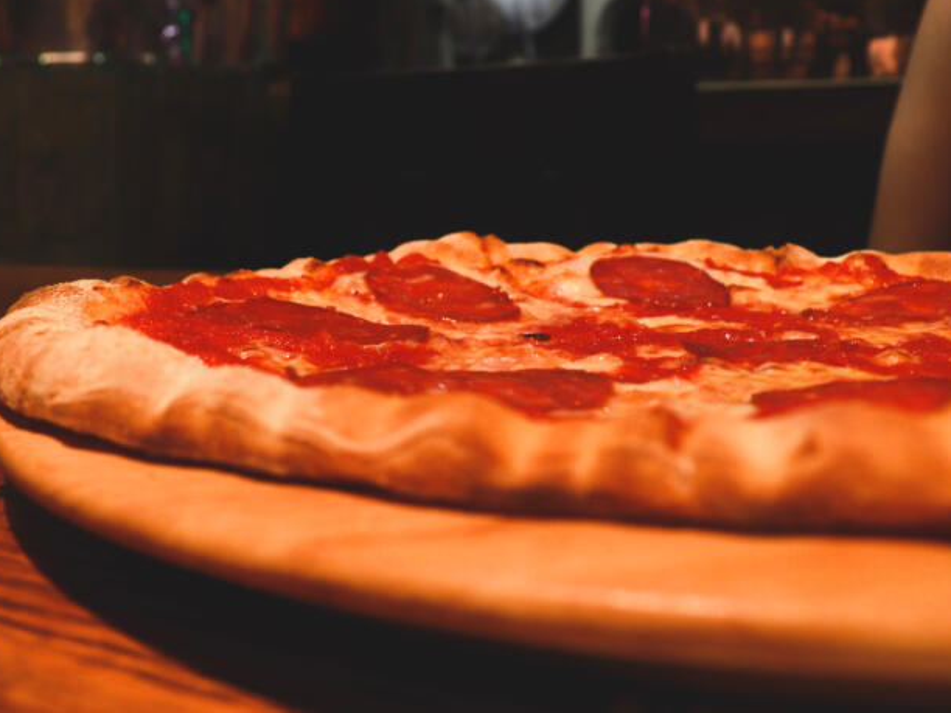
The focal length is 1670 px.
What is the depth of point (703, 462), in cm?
27.1
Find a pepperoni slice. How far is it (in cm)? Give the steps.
Pixel: (484, 382)
Endpoints: (297, 379), (611, 392)
Size in the image = √((611 − 297)² + (392 − 379)²) = 314 px
Physical size ≈ 6.3 cm
Depth = focal length × physical size ÷ size in the image = 1670 × 6.3 ÷ 314 = 33.5 cm
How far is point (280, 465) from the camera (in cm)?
29.3
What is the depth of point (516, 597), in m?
0.247
